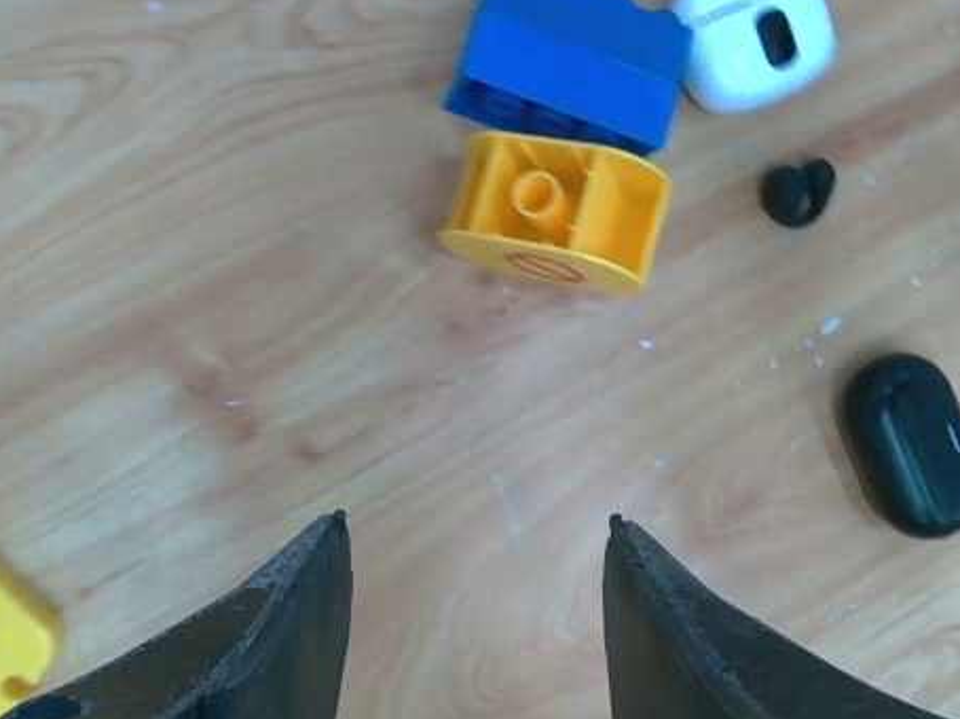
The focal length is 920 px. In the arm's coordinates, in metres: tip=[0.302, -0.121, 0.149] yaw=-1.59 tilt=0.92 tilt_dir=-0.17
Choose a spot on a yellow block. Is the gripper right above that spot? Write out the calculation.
Yellow block: pixel (559, 212)
Where the gripper would land: (385, 488)
Error right in the image ≈ 0.042 m
Error up in the image ≈ 0.079 m
Image right, in the arm's axes = (cos(yaw), sin(yaw)) = (cos(-1.59), sin(-1.59)) = (-0.019, -1.000)
Image up, in the arm's axes = (-sin(yaw), cos(yaw)) = (1.000, -0.019)
Move = error right × image right + error up × image up = 0.042 × (-0.019, -1.000) + 0.079 × (1.000, -0.019) = (0.078, -0.044) m
New position = tip + move = (0.302, -0.121) + (0.078, -0.044) = (0.380, -0.165) m
Length of the move = √(0.078² + (-0.044)²) = 0.090 m
Lined up (within 0.02 m)? 0.090 ≥ 0.02, so no
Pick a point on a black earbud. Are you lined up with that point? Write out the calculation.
Black earbud: pixel (796, 187)
Where the gripper would land: (385, 488)
Error right in the image ≈ 0.134 m
Error up in the image ≈ 0.102 m
Image right, in the arm's axes = (cos(yaw), sin(yaw)) = (cos(-1.59), sin(-1.59)) = (-0.019, -1.000)
Image up, in the arm's axes = (-sin(yaw), cos(yaw)) = (1.000, -0.019)
Move = error right × image right + error up × image up = 0.134 × (-0.019, -1.000) + 0.102 × (1.000, -0.019) = (0.099, -0.136) m
New position = tip + move = (0.302, -0.121) + (0.099, -0.136) = (0.401, -0.257) m
Length of the move = √(0.099² + (-0.136)²) = 0.168 m
Lined up (within 0.02 m)? 0.168 ≥ 0.02, so no
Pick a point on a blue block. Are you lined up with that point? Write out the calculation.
Blue block: pixel (571, 68)
Where the gripper would land: (385, 488)
Error right in the image ≈ 0.049 m
Error up in the image ≈ 0.123 m
Image right, in the arm's axes = (cos(yaw), sin(yaw)) = (cos(-1.59), sin(-1.59)) = (-0.019, -1.000)
Image up, in the arm's axes = (-sin(yaw), cos(yaw)) = (1.000, -0.019)
Move = error right × image right + error up × image up = 0.049 × (-0.019, -1.000) + 0.123 × (1.000, -0.019) = (0.122, -0.051) m
New position = tip + move = (0.302, -0.121) + (0.122, -0.051) = (0.424, -0.172) m
Length of the move = √(0.122² + (-0.051)²) = 0.132 m
Lined up (within 0.02 m)? 0.132 ≥ 0.02, so no
